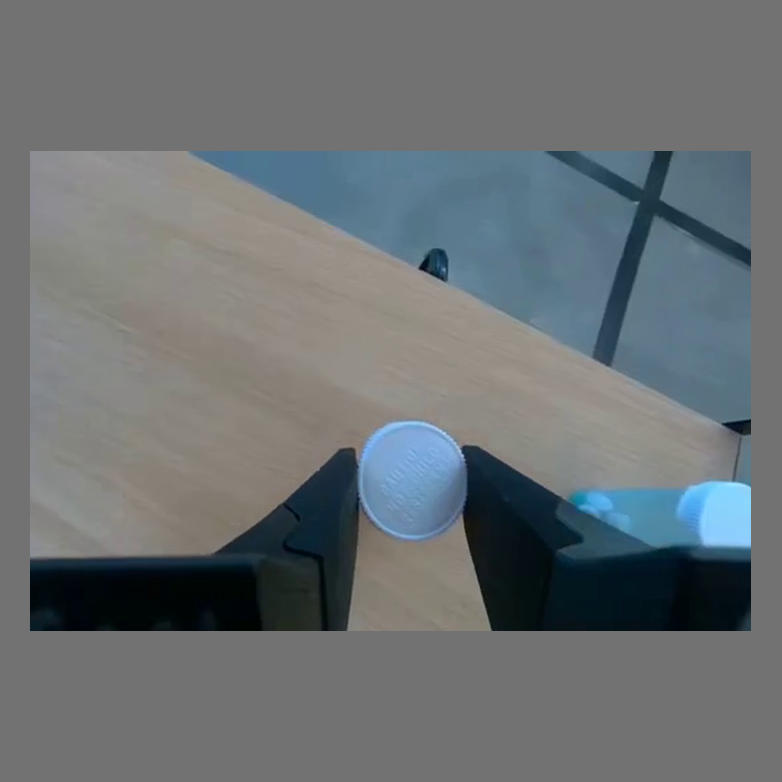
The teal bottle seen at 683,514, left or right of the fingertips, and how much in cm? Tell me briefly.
From here, 7.7 centimetres to the right.
